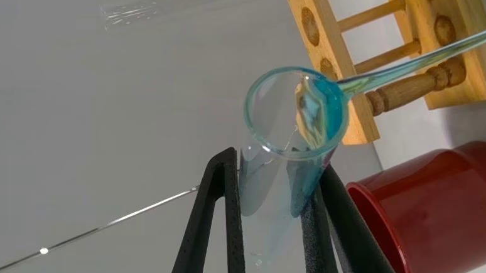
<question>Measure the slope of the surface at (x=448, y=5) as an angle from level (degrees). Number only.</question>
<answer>3</answer>
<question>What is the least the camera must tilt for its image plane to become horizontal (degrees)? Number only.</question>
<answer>85</answer>
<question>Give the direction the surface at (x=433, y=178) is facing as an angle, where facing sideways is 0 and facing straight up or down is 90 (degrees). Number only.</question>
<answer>3</answer>
